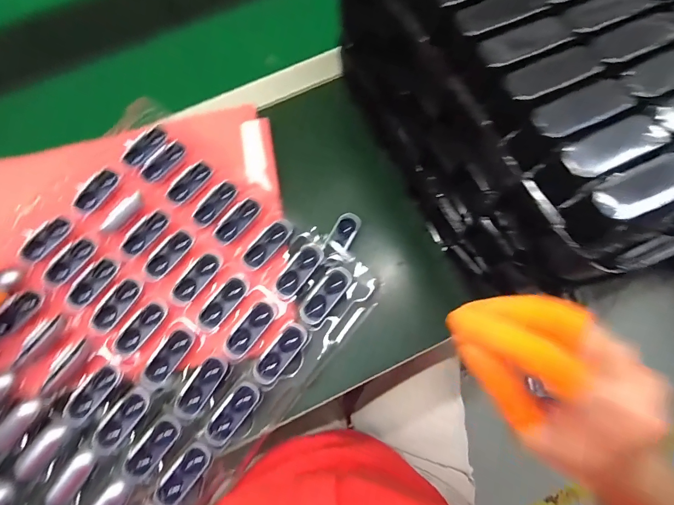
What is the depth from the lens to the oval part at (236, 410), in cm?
32.8
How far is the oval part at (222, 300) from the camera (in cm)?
34.4
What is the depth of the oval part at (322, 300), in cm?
34.4
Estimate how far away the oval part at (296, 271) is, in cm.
34.8
